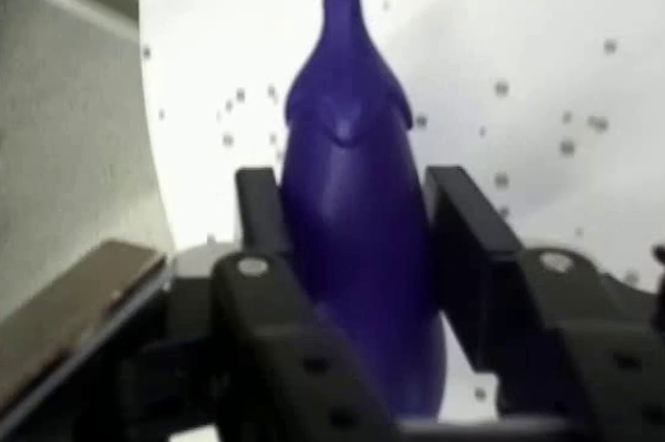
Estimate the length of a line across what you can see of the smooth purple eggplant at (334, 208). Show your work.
Physical size ≈ 2.4 cm
Edge pixels: (284, 217), (423, 195)
Size in the image = √((423 − 284)² + (217 − 195)²) = 141 px
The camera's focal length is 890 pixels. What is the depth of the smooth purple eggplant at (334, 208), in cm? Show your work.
Distance = focal length × physical size / size in the image = 890 × 2.4 / 141 = 15.1 cm
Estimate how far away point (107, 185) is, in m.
0.879
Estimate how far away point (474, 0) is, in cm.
20.3
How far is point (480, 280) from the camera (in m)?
0.137
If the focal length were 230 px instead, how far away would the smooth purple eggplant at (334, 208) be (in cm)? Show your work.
Distance = focal length × physical size / size in the image = 230 × 2.4 / 141 = 3.9 cm
